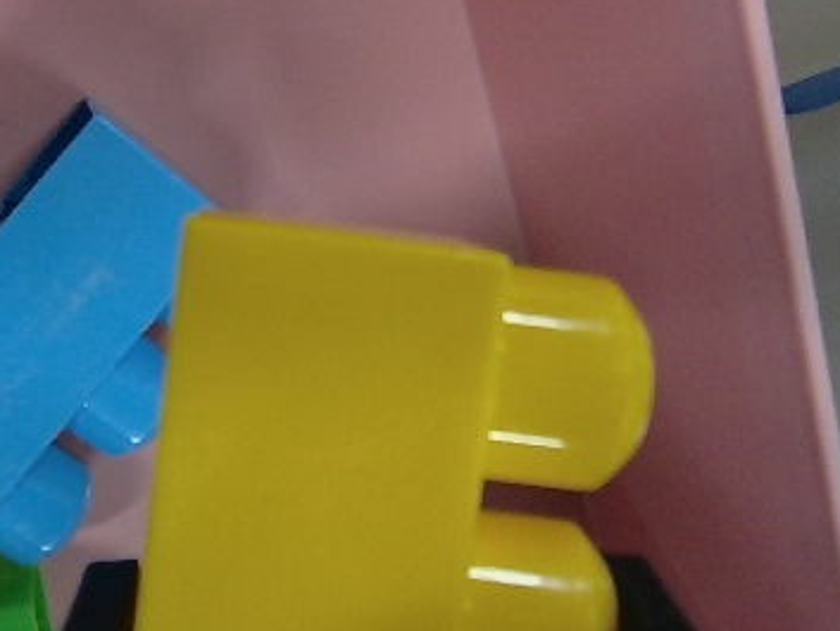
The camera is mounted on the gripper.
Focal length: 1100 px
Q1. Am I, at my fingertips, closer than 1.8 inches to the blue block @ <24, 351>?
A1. No.

